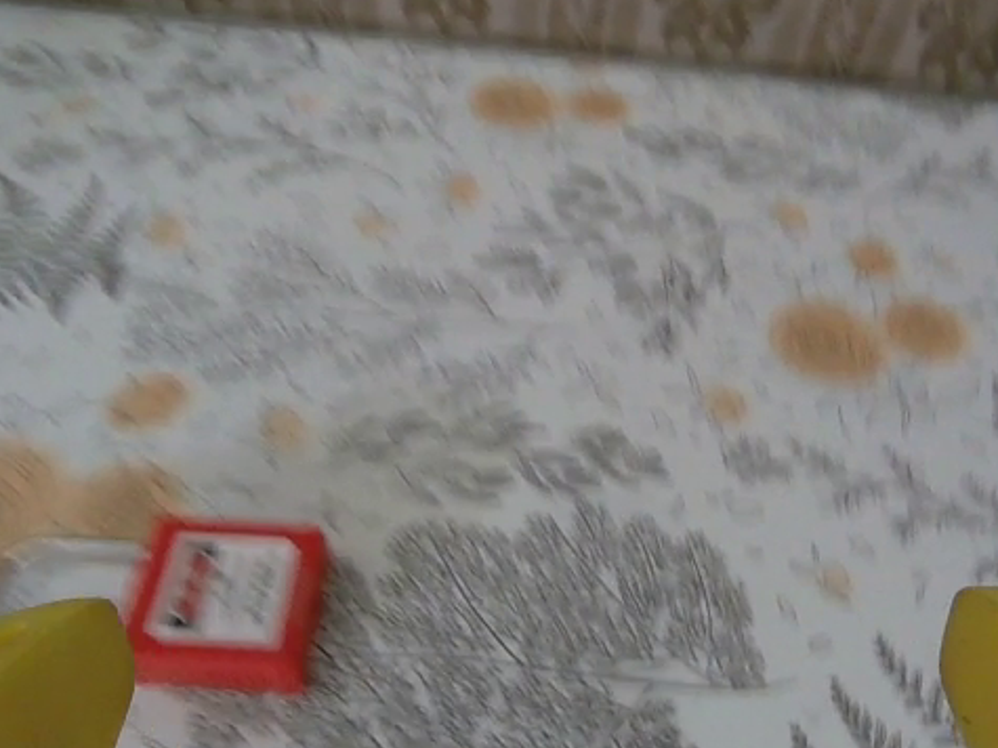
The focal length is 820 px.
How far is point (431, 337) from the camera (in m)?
0.290
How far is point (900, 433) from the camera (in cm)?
27.7
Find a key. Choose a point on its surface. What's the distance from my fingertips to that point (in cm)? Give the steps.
Where the fingertips would meet: at (537, 633), depth ≈ 9.3 cm
Key: at (227, 601), depth ≈ 20.3 cm
Forward = object depth − fingertip depth = 20.3 − 9.3 = 11.0 cm
Right of the fingertips ≈ -7.6 cm
Down from the fingertips ≈ 3.4 cm
Total distance = √(forward² + right² + down²) = √(11.0² + (-7.6)² + 3.4²) = 13.8 cm
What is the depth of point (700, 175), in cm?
36.2
